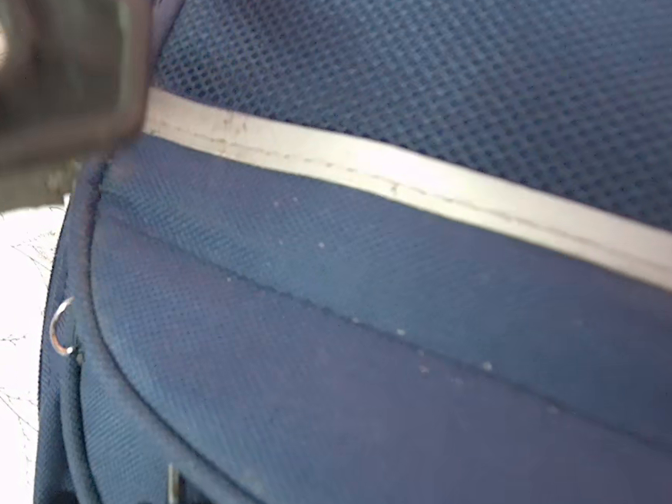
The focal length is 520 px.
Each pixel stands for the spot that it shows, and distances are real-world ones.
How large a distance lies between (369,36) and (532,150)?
3.4 centimetres

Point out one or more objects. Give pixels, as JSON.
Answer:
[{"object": "small metal ring", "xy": [61, 330]}]

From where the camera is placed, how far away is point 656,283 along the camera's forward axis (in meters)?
0.09

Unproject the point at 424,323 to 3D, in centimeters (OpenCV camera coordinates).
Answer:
(1.2, 1.0, 8.9)

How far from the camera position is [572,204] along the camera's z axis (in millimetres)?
93

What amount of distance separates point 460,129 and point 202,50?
0.05 m

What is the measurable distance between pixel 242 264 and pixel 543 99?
0.06 metres

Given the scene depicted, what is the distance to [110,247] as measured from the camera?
3.63 inches

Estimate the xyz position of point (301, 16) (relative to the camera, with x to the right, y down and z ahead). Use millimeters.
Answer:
(-8, -44, 106)

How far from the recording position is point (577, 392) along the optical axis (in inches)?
3.49

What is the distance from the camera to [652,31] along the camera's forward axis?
0.10 metres

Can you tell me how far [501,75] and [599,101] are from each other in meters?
0.01

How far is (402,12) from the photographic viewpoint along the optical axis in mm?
104

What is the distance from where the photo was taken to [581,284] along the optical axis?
89mm

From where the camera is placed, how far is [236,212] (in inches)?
3.61
